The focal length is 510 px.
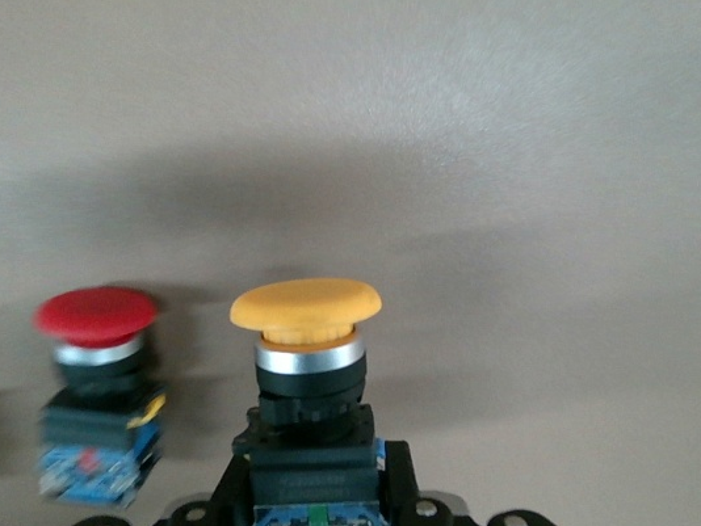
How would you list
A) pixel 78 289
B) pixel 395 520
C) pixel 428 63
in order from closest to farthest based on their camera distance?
pixel 395 520 < pixel 428 63 < pixel 78 289

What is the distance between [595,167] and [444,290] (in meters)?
0.07

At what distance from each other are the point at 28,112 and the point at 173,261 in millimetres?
74

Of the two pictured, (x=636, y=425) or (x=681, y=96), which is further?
(x=636, y=425)

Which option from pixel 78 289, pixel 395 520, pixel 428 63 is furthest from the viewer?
pixel 78 289

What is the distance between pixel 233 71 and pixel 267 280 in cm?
7.7

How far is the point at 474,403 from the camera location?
20.8 centimetres

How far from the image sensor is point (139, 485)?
19.9 centimetres

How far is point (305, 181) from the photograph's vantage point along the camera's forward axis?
190 millimetres

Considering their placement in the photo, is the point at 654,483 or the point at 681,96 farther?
the point at 654,483

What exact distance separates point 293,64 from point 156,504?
194 millimetres

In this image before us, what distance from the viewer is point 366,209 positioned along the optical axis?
192 millimetres

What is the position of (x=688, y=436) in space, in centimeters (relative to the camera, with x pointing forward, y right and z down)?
(21.0, 14.4, 7.4)

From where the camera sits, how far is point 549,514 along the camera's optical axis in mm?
219

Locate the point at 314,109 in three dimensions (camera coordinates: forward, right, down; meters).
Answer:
(0.185, -0.013, -0.055)

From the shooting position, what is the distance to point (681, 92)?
0.18m

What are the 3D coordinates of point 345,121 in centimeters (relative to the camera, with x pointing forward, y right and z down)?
(18.5, -0.2, -5.1)

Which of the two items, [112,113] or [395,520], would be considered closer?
[395,520]

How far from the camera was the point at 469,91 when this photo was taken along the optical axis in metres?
0.18

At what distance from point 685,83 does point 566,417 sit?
135mm

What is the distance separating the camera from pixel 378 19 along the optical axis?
17.8 cm

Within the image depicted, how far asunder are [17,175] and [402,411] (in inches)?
6.91

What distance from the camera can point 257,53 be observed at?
7.13 inches
